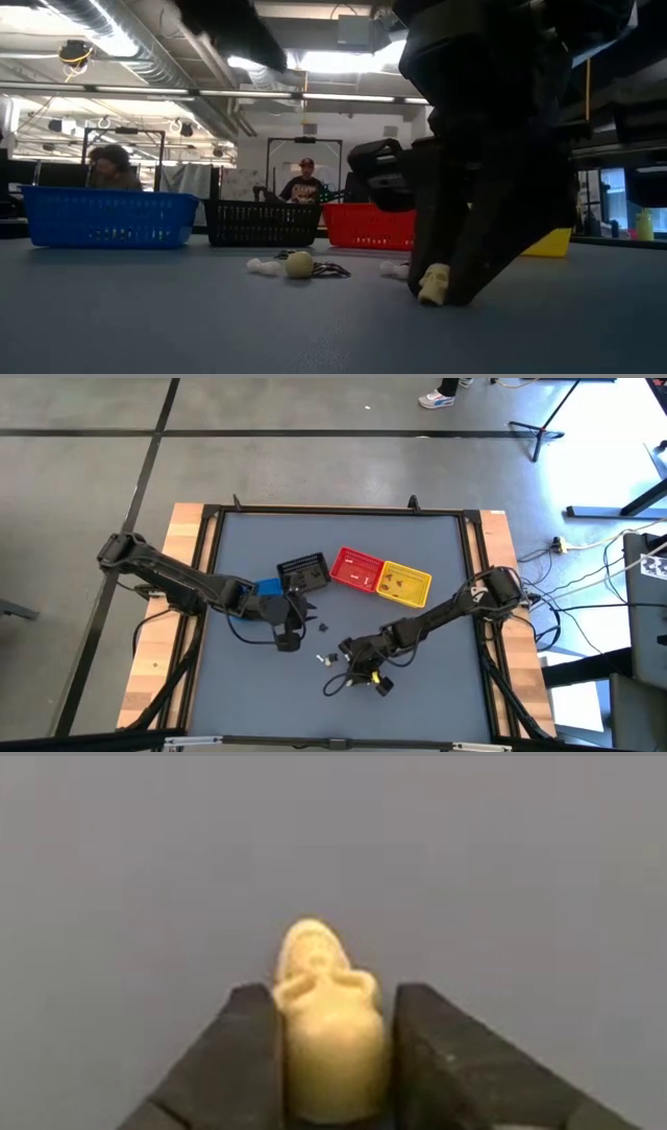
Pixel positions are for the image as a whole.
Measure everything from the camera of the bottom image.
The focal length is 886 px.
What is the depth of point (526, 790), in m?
0.125
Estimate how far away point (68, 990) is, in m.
0.116
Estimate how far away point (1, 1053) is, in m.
0.113
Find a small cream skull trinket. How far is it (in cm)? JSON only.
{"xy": [332, 1046], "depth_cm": 9.8}
